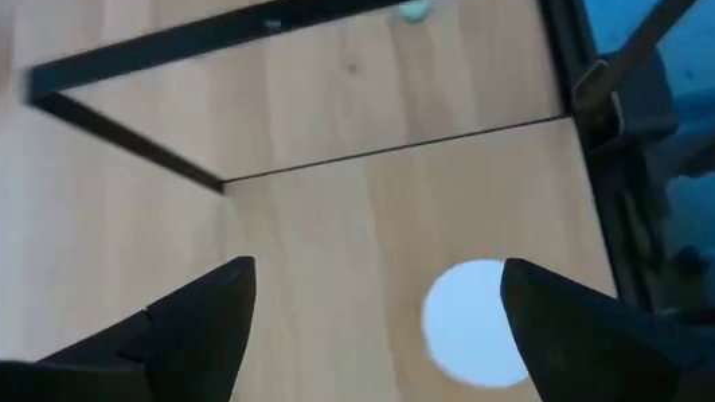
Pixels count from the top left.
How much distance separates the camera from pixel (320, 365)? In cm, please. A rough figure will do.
~23 cm
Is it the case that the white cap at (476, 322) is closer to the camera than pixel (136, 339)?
no
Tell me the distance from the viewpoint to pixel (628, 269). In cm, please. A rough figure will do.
~25 cm
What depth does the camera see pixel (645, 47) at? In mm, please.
~155 mm
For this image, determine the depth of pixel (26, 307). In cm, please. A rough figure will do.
~32 cm
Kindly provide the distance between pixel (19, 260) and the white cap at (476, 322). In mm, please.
~359 mm
